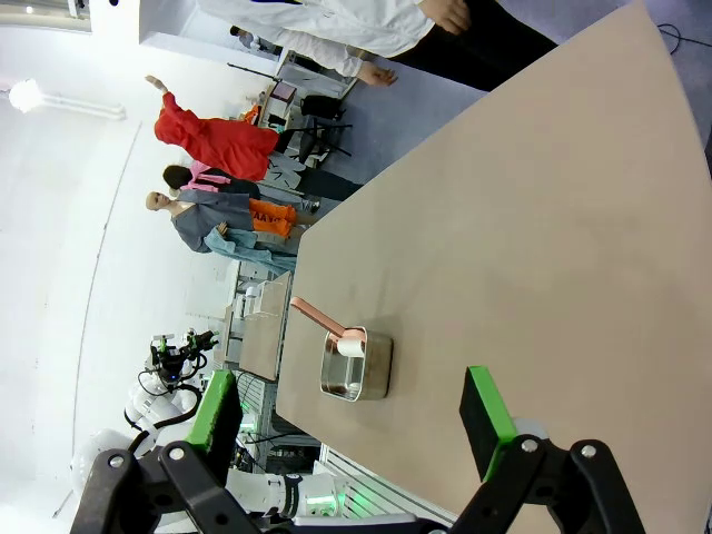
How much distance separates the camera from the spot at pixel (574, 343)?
35.4 cm, roughly.

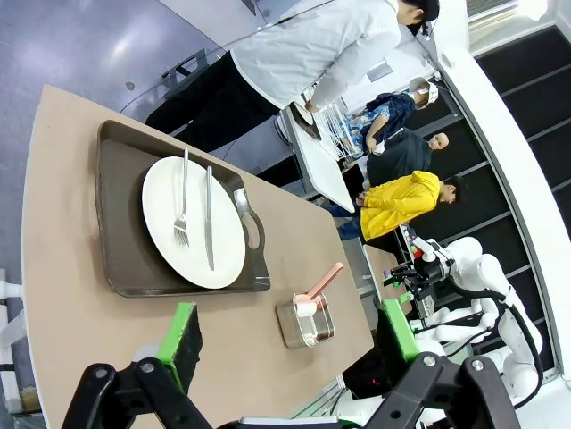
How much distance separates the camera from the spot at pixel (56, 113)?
38.9 cm, roughly.

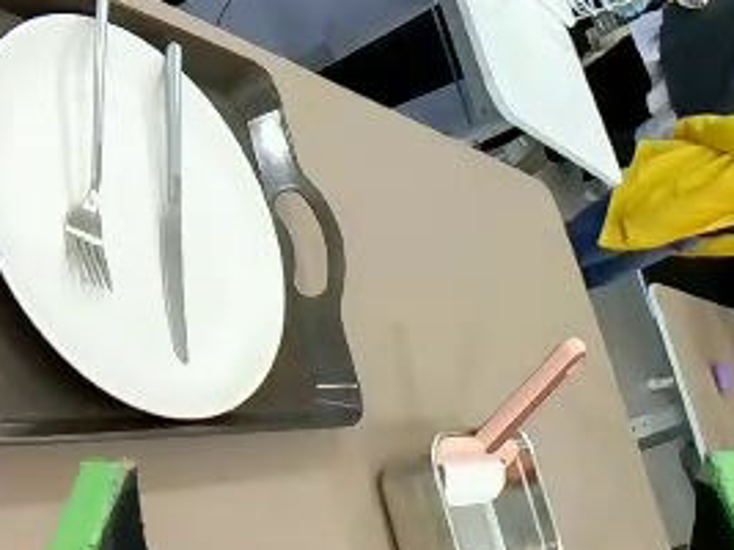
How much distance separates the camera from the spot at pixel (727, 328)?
254.8 cm, roughly.

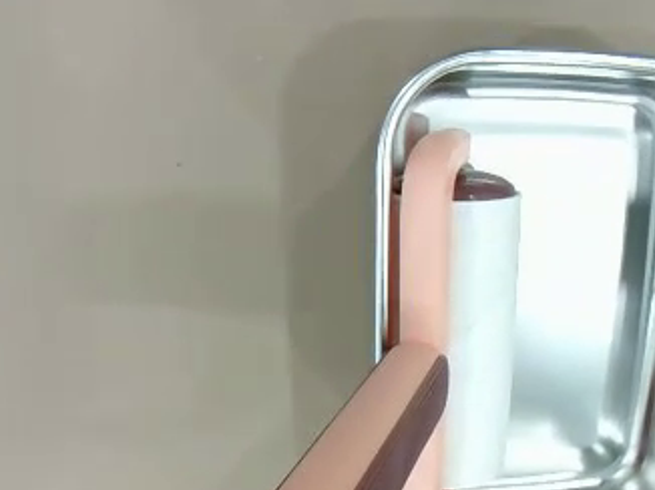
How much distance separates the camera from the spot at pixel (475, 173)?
22.4 cm, roughly.

